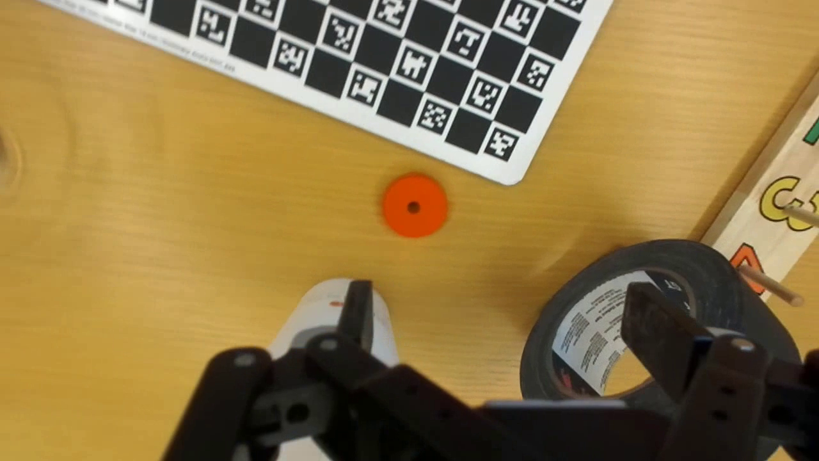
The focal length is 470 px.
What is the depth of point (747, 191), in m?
0.270
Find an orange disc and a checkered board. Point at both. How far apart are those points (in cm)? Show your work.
Orange disc: pixel (413, 197), depth ≈ 26.4 cm
Checkered board: pixel (442, 72), depth ≈ 24.3 cm
Difference across the image ≈ 6.5 cm
Depth difference = 26.4 - 24.3 = 2.1 cm
Distance = sqrt(difference across the image^2 + depth difference^2) = sqrt(6.5^2 + 2.1^2) = 6.8 cm
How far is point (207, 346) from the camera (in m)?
0.305
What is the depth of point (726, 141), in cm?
26.7
